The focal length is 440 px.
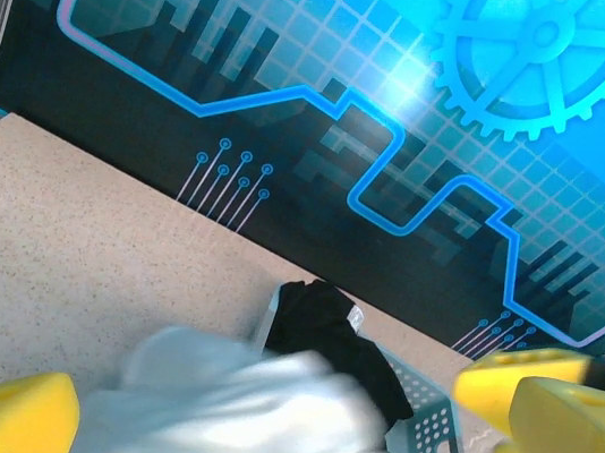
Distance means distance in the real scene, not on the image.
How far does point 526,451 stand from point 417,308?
2.522 ft

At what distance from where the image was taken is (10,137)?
572mm

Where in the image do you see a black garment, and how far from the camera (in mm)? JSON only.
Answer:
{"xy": [324, 333], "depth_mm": 494}

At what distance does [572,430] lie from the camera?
0.08 metres

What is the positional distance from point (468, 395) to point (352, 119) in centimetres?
48.0

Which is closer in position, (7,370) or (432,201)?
(7,370)

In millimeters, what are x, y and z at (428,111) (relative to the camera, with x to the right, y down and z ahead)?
(178, -162, 632)

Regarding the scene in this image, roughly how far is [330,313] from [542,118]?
1.375ft

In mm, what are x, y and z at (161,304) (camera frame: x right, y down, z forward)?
(-171, 94, 526)

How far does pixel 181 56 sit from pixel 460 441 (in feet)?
1.98

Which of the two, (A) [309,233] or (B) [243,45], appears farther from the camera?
(A) [309,233]

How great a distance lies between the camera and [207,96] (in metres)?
0.61

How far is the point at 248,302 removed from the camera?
625 mm

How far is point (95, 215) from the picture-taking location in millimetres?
564

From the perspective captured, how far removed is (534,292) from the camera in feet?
2.67

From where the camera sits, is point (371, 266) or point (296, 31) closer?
point (296, 31)

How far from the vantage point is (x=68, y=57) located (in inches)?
22.86

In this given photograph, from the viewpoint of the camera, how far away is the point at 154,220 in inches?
24.77
